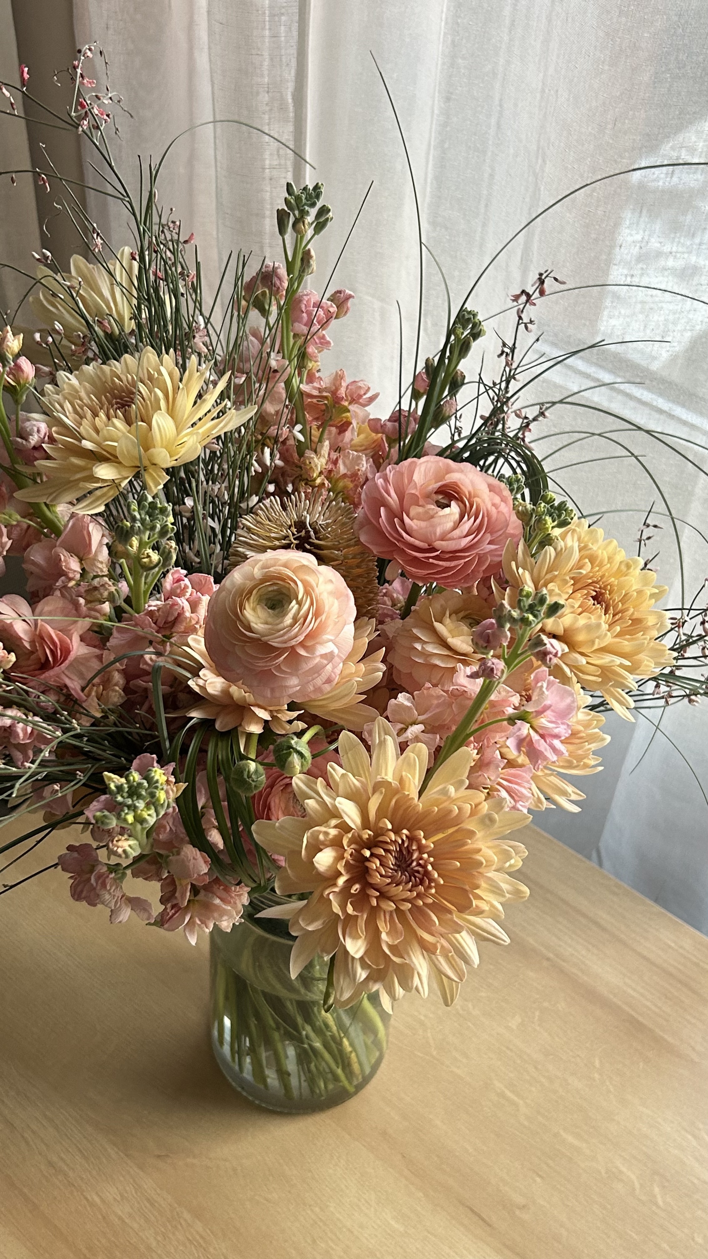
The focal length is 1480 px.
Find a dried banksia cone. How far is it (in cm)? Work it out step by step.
Position in the image: (312, 538)
Edge pixels: (248, 513), (376, 569)
Size in the image = √((376 − 248)² + (569 − 513)²) = 140 px
Physical size ≈ 7.1 cm
Depth = focal length × physical size / size in the image = 1480 × 7.1 / 140 = 75.1 cm
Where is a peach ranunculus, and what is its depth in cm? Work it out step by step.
Position in the image: (439, 520)
Edge pixels: (362, 502), (519, 538)
Size in the image = √((519 − 362)² + (538 − 502)²) = 161 px
Physical size ≈ 7.9 cm
Depth = focal length × physical size / size in the image = 1480 × 7.9 / 161 = 72.6 cm
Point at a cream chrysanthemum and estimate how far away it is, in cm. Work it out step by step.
Position in the image: (396, 869)
Edge pixels: (376, 723), (411, 990)
Size in the image = √((411 − 376)² + (990 − 723)²) = 269 px
Physical size ≈ 12.1 cm
Depth = focal length × physical size / size in the image = 1480 × 12.1 / 269 = 66.6 cm
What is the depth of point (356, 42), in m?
1.142
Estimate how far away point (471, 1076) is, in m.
1.016
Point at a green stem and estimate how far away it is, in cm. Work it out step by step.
Position in the image: (479, 705)
Edge pixels: (422, 790), (534, 627)
Size in the image = √((534 − 422)² + (790 − 627)²) = 198 px
Physical size ≈ 8.8 cm
Depth = focal length × physical size / size in the image = 1480 × 8.8 / 198 = 65.8 cm
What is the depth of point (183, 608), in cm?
71.5
